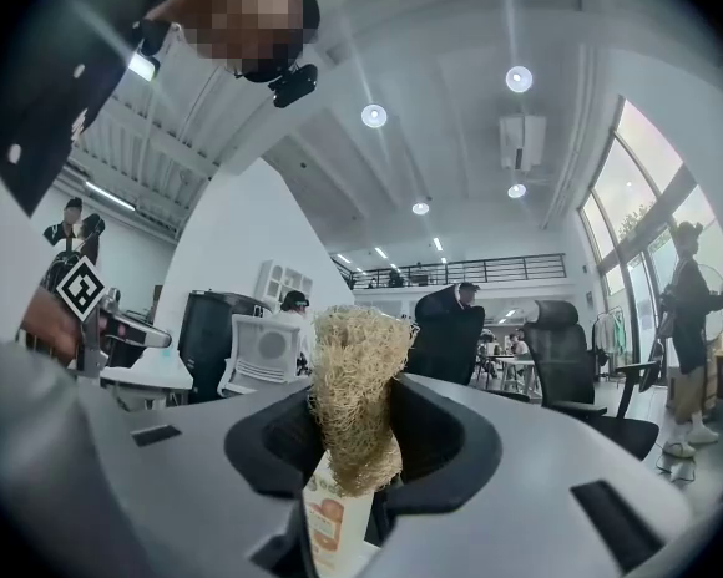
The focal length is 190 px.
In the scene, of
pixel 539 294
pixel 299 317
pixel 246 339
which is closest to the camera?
pixel 246 339

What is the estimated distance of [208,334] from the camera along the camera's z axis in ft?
4.045

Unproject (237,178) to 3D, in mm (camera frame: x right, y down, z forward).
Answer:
(-1394, -1224, 1722)

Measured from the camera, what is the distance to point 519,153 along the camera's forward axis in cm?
274.5

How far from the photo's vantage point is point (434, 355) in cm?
84.1

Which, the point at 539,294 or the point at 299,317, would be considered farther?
the point at 539,294

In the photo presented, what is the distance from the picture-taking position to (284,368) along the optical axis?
1.113 metres

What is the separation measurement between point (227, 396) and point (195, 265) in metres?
1.242

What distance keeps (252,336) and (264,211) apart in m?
2.611

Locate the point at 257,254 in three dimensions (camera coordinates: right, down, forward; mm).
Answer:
(-1695, -551, 2846)

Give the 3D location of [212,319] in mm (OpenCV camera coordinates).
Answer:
(-1172, 246, 1272)

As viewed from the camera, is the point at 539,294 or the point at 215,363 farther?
the point at 539,294

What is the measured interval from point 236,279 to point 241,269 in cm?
17.2

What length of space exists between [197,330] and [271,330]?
2.471 ft

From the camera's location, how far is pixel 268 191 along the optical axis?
9.626ft

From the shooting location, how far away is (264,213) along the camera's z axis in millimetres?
2909

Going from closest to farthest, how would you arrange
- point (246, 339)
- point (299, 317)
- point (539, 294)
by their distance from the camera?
point (246, 339)
point (299, 317)
point (539, 294)

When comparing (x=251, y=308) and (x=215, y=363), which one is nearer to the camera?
(x=215, y=363)

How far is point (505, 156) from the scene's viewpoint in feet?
10.946

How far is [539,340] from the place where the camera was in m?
0.774

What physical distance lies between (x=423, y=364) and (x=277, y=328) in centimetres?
86.9

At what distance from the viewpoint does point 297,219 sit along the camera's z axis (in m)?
3.592

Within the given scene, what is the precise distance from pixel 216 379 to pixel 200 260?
108.3cm
